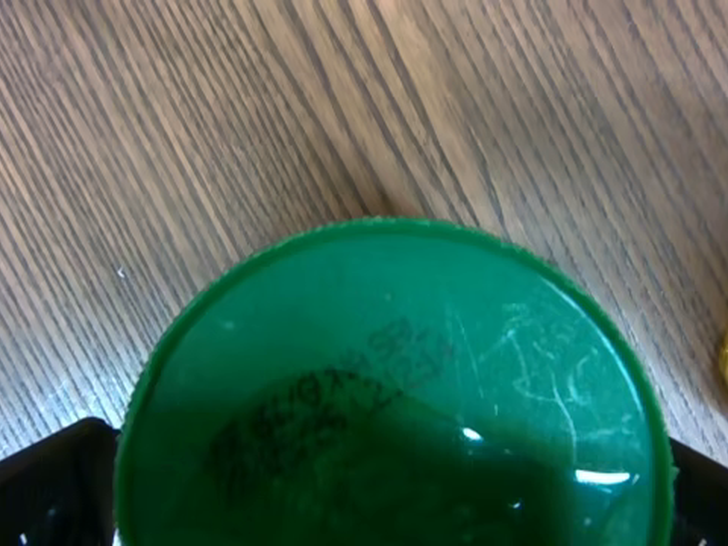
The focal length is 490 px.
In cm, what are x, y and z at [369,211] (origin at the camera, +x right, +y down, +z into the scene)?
(0.1, -1.7, 14.0)

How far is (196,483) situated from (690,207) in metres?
0.14

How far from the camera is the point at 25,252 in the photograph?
0.14 meters

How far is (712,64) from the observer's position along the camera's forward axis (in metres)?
0.14

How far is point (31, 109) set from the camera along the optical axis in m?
0.14

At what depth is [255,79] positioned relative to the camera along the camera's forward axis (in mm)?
137

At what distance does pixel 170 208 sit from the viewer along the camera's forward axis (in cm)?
13.9

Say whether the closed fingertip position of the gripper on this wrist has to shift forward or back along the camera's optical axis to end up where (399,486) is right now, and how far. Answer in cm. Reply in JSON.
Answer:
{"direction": "back", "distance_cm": 2.9}

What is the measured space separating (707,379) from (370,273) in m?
0.13

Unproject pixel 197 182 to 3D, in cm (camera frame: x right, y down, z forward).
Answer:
(-4.7, -2.5, 13.8)

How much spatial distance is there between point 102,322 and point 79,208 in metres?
0.03

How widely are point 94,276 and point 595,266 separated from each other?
0.14m

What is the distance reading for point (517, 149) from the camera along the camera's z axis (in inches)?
5.46

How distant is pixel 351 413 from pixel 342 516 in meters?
0.01

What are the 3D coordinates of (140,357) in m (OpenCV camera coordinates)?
(-0.065, 0.024, 0.141)

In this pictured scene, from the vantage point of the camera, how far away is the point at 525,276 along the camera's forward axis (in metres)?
0.07

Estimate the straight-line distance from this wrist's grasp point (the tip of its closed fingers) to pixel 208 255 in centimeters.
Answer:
7.2

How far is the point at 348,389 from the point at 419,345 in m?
0.01

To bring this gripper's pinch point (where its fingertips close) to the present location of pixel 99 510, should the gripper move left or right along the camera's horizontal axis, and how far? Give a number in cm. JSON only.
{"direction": "left", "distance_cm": 4.6}

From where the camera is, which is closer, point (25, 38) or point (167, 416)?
point (167, 416)

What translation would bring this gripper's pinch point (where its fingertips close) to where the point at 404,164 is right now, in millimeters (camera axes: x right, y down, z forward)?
(14, -64, 43)

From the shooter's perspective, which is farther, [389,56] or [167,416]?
[389,56]

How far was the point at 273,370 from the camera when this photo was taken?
6.5 cm

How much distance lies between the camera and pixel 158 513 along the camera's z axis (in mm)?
64
